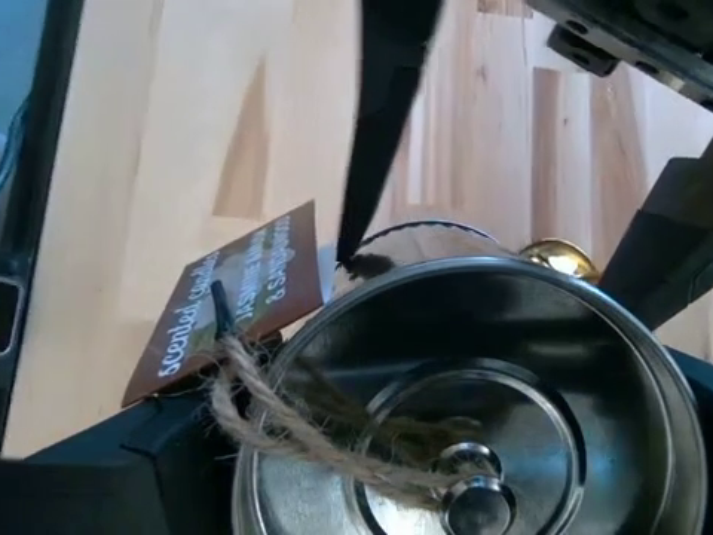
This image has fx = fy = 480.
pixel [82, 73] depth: 34 centimetres
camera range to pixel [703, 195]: 12 centimetres
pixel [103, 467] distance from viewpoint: 6 centimetres
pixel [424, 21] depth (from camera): 11 centimetres
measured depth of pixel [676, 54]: 10 centimetres
